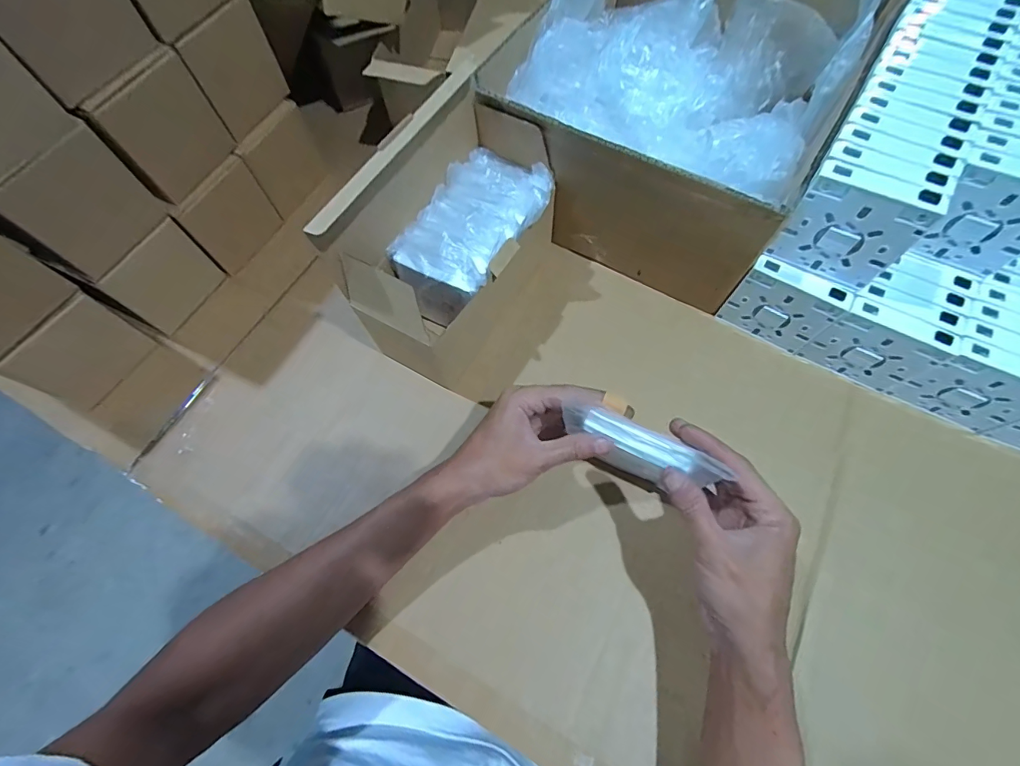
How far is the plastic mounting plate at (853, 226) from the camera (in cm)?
35.5
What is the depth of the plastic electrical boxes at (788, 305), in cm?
42.5
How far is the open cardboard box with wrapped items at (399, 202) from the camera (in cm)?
41.0
